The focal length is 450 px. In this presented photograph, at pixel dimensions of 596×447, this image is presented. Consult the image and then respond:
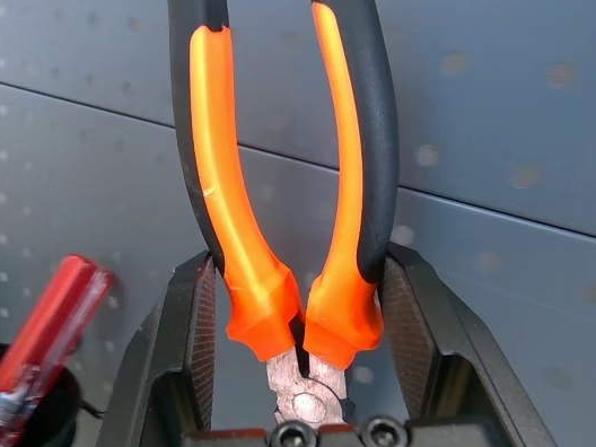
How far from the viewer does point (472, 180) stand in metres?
0.154

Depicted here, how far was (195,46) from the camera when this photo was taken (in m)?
0.117

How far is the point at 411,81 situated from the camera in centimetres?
15.8

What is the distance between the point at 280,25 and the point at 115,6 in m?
0.089

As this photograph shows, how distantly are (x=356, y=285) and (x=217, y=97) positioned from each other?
65 millimetres

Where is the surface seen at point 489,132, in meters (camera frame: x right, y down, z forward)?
(0.063, -0.030, 0.151)

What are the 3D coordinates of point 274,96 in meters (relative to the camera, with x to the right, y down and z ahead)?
(-0.010, -0.051, 0.180)

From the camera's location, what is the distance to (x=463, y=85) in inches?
6.01

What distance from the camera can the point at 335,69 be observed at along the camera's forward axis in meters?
0.110

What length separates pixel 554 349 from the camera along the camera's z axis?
151mm

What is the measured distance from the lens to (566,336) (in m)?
0.149

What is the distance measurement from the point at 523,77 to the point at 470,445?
119 mm

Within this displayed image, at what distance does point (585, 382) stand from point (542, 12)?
11.8 centimetres

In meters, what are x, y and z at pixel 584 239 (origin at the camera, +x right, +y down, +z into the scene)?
(0.090, 0.005, 0.145)

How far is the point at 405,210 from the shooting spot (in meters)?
0.163

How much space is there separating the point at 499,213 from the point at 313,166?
6.9cm

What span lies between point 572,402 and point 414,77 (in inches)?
4.77

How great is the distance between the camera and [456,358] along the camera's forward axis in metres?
0.094

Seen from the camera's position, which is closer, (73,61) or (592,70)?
(592,70)

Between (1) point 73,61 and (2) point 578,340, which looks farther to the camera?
(1) point 73,61
